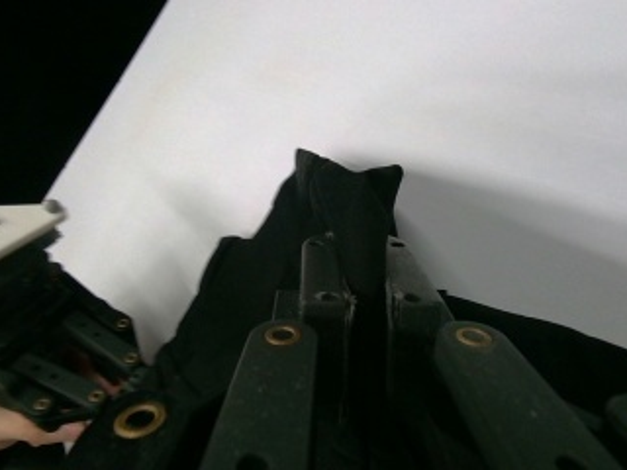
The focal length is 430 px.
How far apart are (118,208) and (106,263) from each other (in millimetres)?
55

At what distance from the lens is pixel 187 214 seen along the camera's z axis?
0.302 meters

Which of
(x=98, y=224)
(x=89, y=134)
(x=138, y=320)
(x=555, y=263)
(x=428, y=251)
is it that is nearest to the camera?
(x=555, y=263)

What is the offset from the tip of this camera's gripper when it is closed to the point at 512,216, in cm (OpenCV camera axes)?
(6.6, -1.3, 4.7)

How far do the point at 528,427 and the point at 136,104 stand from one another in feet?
1.612

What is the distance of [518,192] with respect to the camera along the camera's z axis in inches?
6.35

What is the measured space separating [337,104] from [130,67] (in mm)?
389

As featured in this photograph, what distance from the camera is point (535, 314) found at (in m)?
0.142

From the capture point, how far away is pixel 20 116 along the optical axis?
0.523 metres

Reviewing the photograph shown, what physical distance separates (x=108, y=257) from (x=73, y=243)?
9.2 cm

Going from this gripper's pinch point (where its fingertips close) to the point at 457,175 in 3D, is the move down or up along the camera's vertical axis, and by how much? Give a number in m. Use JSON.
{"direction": "up", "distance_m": 0.032}

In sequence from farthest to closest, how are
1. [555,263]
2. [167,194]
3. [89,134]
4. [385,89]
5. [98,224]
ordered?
[89,134] → [98,224] → [167,194] → [385,89] → [555,263]

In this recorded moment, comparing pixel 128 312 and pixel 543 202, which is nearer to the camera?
pixel 543 202

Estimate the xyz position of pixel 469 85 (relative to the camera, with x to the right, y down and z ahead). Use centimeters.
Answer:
(7.1, -6.8, 19.3)

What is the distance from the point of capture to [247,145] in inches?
11.30

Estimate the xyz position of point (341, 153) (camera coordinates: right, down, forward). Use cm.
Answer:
(1.5, -4.3, 22.8)

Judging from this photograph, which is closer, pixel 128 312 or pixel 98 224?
pixel 128 312

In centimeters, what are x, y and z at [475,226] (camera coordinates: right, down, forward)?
(6.3, -0.3, 16.7)

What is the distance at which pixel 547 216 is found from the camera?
0.151 m

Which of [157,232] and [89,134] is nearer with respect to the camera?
[157,232]

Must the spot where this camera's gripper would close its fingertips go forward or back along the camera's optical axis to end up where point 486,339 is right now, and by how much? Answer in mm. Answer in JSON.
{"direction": "back", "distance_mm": 44}

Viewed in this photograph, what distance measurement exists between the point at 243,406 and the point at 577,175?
5.77 inches

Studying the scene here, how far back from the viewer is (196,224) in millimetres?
290

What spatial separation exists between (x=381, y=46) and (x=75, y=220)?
1.197 ft

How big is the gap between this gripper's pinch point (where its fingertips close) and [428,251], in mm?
74

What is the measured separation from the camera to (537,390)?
2.22 inches

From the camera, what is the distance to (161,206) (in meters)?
0.331
